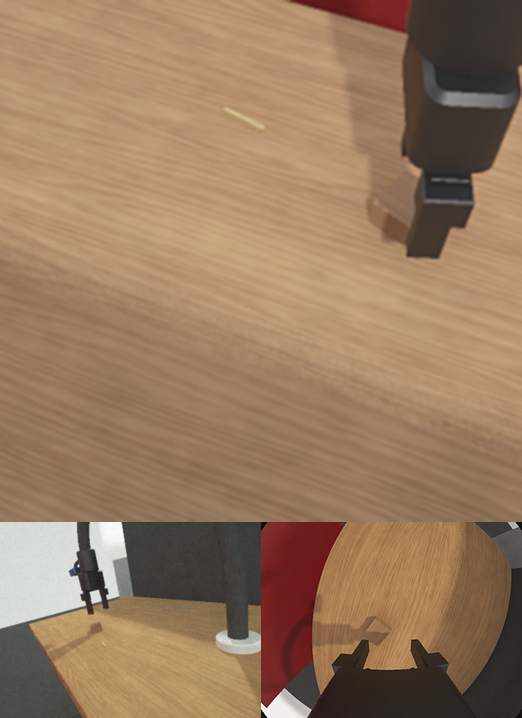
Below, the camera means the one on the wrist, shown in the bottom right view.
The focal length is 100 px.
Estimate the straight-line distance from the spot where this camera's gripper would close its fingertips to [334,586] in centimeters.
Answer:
18.0

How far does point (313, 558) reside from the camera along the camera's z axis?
360 mm

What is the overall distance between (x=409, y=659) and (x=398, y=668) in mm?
38

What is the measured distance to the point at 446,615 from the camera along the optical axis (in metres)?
0.206

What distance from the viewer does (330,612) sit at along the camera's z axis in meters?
0.205

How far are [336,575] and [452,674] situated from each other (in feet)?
1.445

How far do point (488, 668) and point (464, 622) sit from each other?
0.327 metres

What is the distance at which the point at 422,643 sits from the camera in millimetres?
221

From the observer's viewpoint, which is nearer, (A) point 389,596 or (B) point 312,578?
(A) point 389,596

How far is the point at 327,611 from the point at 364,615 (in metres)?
0.099

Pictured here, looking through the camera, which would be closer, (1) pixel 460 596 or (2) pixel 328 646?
(1) pixel 460 596

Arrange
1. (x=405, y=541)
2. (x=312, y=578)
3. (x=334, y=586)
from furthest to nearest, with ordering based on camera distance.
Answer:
(x=312, y=578) → (x=334, y=586) → (x=405, y=541)

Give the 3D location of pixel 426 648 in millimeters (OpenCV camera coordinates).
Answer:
(87, 70, 224)

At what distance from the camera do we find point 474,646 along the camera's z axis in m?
0.227

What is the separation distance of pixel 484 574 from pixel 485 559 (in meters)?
0.058

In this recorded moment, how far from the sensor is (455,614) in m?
0.205

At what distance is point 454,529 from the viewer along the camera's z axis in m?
0.151

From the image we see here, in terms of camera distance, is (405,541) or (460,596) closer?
(405,541)

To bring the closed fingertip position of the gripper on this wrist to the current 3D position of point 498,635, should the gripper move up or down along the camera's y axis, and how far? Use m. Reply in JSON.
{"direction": "down", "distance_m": 0.025}

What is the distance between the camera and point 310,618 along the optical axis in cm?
54.1

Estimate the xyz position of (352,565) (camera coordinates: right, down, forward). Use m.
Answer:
(-0.086, -0.121, 0.182)

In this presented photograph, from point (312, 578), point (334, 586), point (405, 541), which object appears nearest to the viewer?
point (405, 541)

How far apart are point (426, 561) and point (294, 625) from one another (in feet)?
2.345

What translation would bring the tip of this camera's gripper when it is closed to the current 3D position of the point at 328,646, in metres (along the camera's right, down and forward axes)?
(-0.171, 0.032, 0.074)

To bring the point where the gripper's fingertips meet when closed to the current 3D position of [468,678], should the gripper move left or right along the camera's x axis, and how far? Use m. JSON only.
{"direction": "right", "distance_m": 0.315}

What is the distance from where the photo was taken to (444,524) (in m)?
0.149

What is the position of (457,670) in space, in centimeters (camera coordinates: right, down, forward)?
(22.0, 16.8, 24.6)
